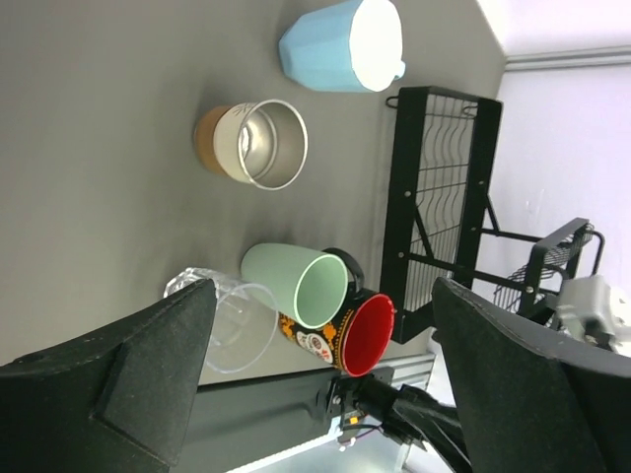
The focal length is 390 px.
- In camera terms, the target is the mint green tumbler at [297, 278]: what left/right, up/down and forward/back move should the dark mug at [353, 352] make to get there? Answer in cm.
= left 6.4; up 10.8; back 12.8
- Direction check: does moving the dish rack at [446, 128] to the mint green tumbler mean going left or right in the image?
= left
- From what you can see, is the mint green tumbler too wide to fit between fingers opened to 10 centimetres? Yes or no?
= No
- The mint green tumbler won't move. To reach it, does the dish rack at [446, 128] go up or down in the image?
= down
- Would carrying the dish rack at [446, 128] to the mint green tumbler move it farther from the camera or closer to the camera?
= closer
